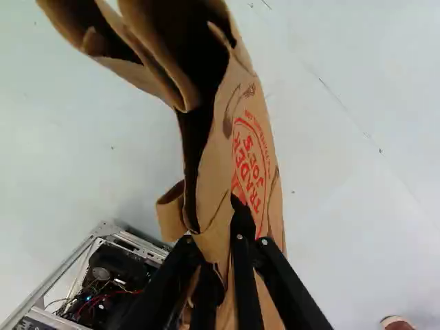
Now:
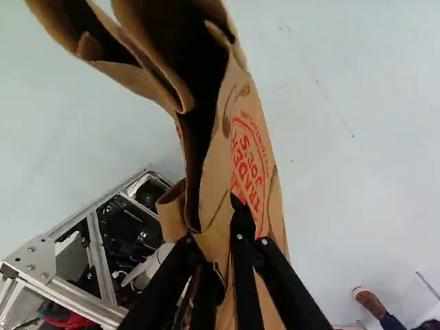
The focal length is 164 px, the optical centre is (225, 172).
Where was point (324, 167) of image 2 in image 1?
[340, 196]
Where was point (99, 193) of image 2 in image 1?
[62, 251]
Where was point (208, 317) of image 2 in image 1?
on the gripper
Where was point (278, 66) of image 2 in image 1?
[257, 65]
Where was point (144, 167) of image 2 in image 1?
[102, 220]
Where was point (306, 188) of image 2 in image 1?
[316, 223]
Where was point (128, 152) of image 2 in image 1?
[78, 205]
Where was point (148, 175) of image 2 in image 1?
[99, 240]
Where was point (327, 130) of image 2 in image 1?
[341, 147]
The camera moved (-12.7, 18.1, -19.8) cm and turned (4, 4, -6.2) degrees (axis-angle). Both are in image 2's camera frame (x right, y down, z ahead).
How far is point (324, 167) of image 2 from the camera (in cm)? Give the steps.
Match in image 1: (340, 196)
Lens distortion: small
With the camera's turn undone = (340, 196) rotated by (-4, -4, 6.2) degrees = (322, 218)
Shift in y = 218 - 167 = 51 px
Pixels from centre = 218 - 172 = 46 px
Depth = (focal length * move down - pixels from centre * move ahead) / shift = (164 * 18.1 - 46 * (-19.8)) / 51 = (2968.4 - (-910.8)) / 51 = 3879.2 / 51 = 76.1 cm
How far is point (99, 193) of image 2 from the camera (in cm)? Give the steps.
Match in image 1: (62, 251)
Lens distortion: too large to triangulate
Estimated depth ≈ 75.5 cm
